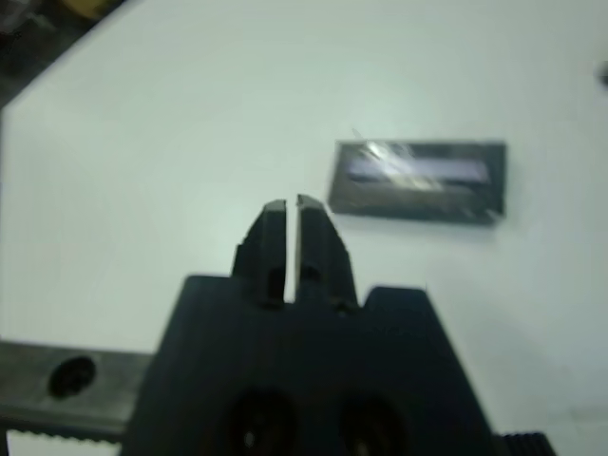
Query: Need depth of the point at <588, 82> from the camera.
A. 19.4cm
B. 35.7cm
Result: A.
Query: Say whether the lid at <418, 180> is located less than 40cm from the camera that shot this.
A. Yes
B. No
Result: A.
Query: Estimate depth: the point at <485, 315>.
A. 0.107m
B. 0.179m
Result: B.
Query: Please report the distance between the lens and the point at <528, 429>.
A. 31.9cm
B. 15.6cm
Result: B.
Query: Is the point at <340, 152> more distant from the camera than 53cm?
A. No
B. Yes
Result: A.
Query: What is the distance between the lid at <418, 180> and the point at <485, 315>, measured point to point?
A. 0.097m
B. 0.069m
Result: A.
